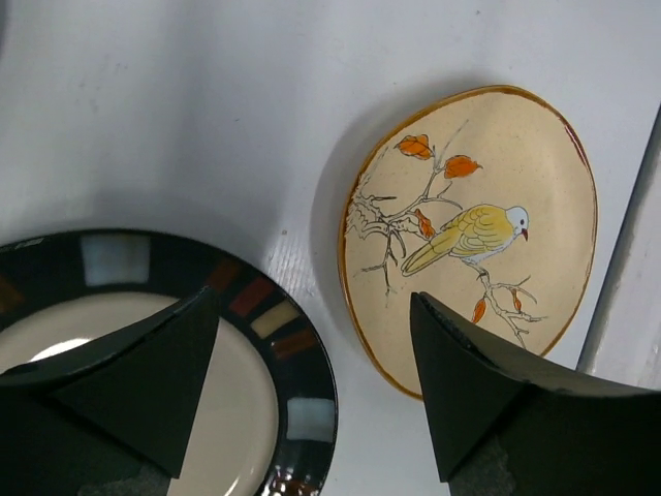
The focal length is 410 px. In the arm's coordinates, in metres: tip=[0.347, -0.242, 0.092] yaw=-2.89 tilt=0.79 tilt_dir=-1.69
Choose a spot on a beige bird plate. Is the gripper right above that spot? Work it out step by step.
Beige bird plate: at (471, 206)
Spot straight below the gripper: (268, 260)
Offset right in the image ≈ 0.136 m
Offset up in the image ≈ 0.029 m
Image right, in the arm's axes = (cos(yaw), sin(yaw)) = (cos(-2.89), sin(-2.89)) = (-0.969, -0.249)
Image up, in the arm's axes = (-sin(yaw), cos(yaw)) = (0.249, -0.969)
Move = offset right × image right + offset up × image up = 0.136 × (-0.969, -0.249) + 0.029 × (0.249, -0.969) = (-0.125, -0.062) m
Target = tip + move = (0.347, -0.242) + (-0.125, -0.062) = (0.222, -0.304) m
Distance to move = √((-0.125)² + (-0.062)²) = 0.140 m
Lined up (within 0.02 m)? 0.140 ≥ 0.02, so no
